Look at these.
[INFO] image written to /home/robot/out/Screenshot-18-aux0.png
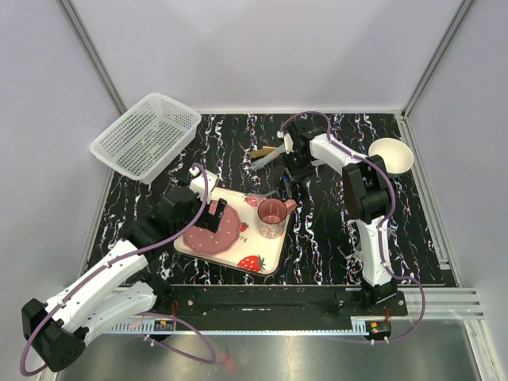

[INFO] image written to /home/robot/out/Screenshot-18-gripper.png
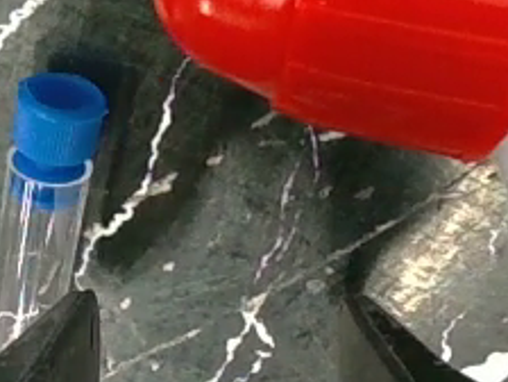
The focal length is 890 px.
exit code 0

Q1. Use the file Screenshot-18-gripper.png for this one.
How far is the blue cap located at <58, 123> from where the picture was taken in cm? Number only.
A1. 12.6

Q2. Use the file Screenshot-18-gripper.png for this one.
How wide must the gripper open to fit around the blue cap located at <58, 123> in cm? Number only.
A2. 1.2

